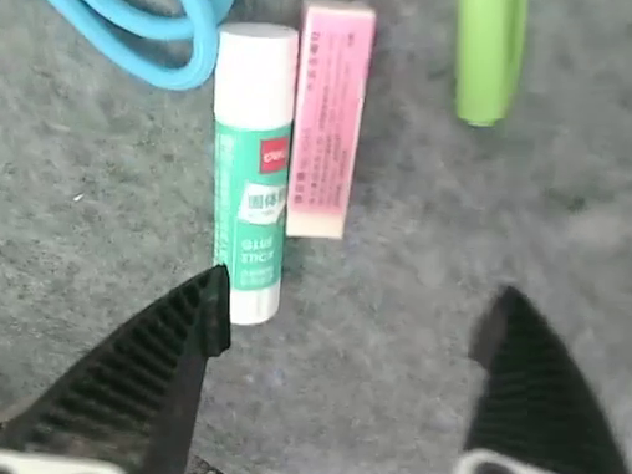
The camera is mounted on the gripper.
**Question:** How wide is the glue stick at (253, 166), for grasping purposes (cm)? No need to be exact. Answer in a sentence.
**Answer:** The glue stick at (253, 166) has a width of 2 centimetres.

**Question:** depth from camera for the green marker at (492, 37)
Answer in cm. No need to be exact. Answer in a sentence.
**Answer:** Along the camera's viewing axis, the green marker at (492, 37) is 13 centimetres out.

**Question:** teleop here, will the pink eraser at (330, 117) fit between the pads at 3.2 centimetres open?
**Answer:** yes

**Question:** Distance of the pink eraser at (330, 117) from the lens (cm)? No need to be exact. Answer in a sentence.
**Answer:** Relative to the camera, the pink eraser at (330, 117) sits at a depth of 14 centimetres.

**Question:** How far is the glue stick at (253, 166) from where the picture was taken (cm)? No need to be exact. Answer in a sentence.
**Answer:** The image puts the glue stick at (253, 166) at a depth of 14 centimetres.

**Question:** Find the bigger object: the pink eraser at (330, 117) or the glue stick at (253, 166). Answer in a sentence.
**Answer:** Regardless of how they appear in the image, the bigger of the pink eraser at (330, 117) and the glue stick at (253, 166) is the glue stick.

